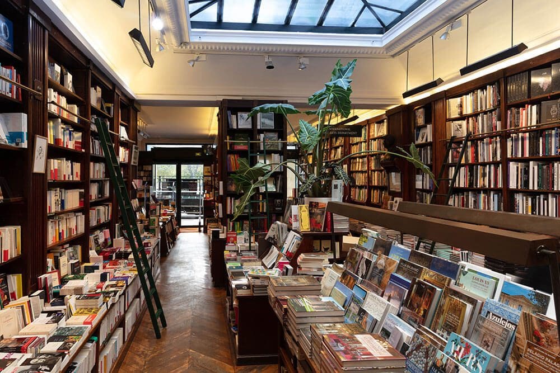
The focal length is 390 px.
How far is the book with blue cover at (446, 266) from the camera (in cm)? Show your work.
Edges: (430, 263), (458, 273)
True size ≈ 11.2 cm
Size in the image = √((458 − 430)² + (273 − 263)²) = 30 px
Distance from the camera = focal length × true size / size in the image = 390 × 11.2 / 30 = 145.6 cm
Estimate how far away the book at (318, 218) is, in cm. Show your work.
Edges: (317, 201), (317, 231)
True size ≈ 27.4 cm
Size in the image = 231 − 201 = 30 px
Distance from the camera = focal length × true size / size in the image = 390 × 27.4 / 30 = 356.2 cm
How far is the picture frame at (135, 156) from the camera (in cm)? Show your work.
Edges: (135, 145), (134, 165)
True size ≈ 33.3 cm
Size in the image = √((135 − 134)² + (165 − 145)²) = 20 px
Distance from the camera = focal length × true size / size in the image = 390 × 33.3 / 20 = 649.3 cm
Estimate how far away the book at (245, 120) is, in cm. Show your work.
Edges: (244, 112), (244, 128)
True size ≈ 26.8 cm
Size in the image = 128 − 112 = 16 px
Distance from the camera = focal length × true size / size in the image = 390 × 26.8 / 16 = 653.2 cm
